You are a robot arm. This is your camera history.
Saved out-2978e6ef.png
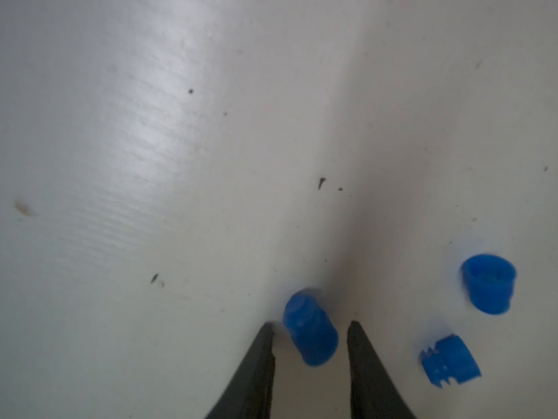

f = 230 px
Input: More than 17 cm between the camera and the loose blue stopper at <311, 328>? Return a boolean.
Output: False
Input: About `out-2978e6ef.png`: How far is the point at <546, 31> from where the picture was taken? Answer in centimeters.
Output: 6.8 cm.
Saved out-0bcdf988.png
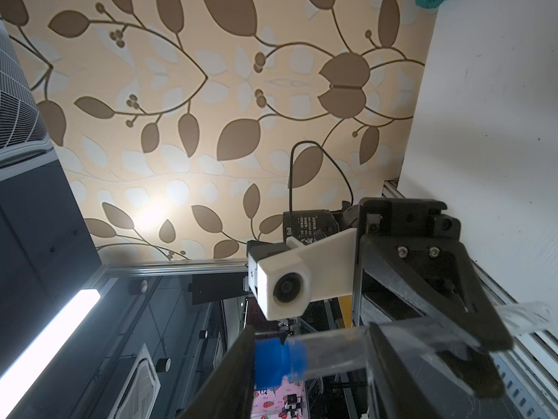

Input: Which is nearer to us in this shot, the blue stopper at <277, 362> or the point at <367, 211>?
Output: The blue stopper at <277, 362>.
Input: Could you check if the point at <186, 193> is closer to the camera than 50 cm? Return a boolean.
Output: False
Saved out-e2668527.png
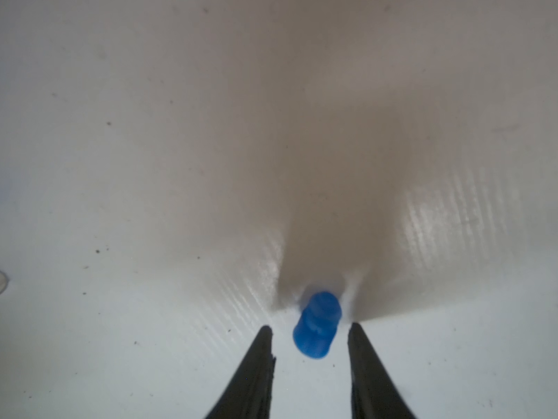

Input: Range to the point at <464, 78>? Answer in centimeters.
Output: 6.1 cm.
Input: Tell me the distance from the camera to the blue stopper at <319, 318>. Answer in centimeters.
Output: 9.2 cm.
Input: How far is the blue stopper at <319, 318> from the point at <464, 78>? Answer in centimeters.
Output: 8.9 cm.
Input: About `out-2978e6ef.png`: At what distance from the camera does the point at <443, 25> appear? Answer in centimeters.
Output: 6.7 cm.
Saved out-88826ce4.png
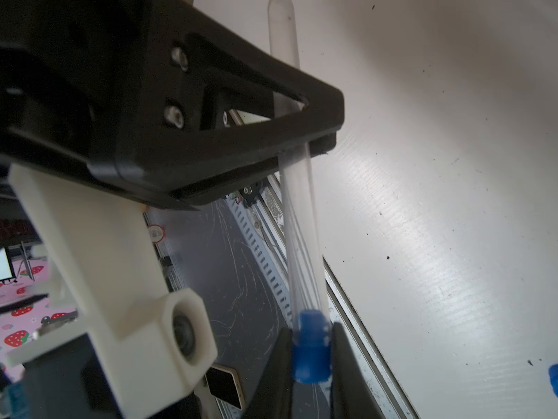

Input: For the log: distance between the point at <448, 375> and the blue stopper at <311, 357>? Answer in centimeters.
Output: 22.4 cm.
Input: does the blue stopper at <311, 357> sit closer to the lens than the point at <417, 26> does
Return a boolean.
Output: True
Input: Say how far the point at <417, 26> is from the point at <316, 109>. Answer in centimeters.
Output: 16.6 cm.
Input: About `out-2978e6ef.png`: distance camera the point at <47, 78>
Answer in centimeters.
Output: 7.0 cm.
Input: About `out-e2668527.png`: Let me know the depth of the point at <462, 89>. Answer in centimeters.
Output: 6.2 cm.
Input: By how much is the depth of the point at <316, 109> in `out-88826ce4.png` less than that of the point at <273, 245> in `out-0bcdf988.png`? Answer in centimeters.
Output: 8.7 cm.
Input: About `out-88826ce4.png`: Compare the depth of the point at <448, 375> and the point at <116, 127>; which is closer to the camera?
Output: The point at <116, 127>.
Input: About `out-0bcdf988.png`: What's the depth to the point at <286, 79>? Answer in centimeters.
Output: 60.3 cm.
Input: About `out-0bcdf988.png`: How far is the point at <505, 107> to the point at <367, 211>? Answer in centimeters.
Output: 34.9 cm.
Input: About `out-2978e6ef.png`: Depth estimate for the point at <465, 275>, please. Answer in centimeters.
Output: 9.2 cm.
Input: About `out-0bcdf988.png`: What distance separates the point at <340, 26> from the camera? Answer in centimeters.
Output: 54.7 cm.
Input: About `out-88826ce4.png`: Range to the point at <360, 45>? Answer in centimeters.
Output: 21.5 cm.
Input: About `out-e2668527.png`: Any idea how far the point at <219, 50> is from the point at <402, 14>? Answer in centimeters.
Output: 5.4 cm.
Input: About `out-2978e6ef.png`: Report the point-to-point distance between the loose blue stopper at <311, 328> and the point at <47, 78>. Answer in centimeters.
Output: 10.5 cm.
